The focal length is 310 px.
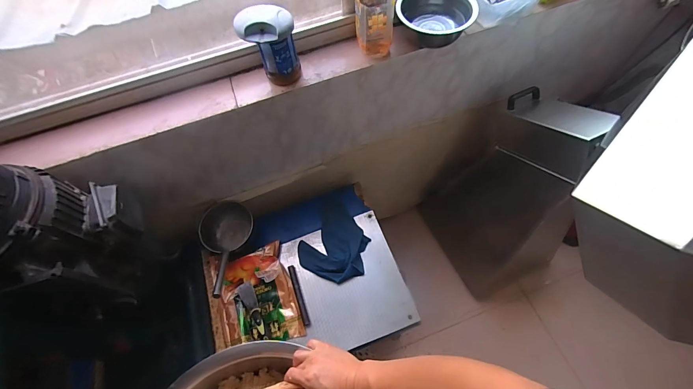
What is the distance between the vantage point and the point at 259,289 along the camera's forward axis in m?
0.950

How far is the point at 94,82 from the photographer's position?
28.10 inches

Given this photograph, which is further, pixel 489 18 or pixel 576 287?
pixel 576 287

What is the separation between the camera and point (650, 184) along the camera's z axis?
1.592ft

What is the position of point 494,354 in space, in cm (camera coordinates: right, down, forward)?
(58.4, 63.5, 124.4)

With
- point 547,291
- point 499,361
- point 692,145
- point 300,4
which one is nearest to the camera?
point 692,145

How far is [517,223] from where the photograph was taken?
1.184 metres

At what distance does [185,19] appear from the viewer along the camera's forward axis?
0.679 metres

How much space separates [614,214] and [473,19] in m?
0.528

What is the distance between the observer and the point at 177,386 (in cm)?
56.0

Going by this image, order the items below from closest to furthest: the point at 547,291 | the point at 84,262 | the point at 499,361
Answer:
1. the point at 84,262
2. the point at 499,361
3. the point at 547,291

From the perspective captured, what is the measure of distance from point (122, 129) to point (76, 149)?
10.2 centimetres

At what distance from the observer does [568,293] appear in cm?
130.5

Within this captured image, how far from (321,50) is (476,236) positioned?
3.185ft

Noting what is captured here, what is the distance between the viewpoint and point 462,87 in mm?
971

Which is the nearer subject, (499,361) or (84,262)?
(84,262)

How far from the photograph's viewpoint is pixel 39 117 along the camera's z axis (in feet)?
2.319

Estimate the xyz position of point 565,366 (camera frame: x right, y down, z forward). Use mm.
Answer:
(813, 640, 1171)

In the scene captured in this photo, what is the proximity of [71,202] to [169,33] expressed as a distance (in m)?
0.404

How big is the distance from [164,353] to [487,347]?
1.147 meters

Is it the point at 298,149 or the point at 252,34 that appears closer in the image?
the point at 252,34

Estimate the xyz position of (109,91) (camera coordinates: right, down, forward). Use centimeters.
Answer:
(-55.3, -24.1, 73.5)

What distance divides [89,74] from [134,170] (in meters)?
0.229
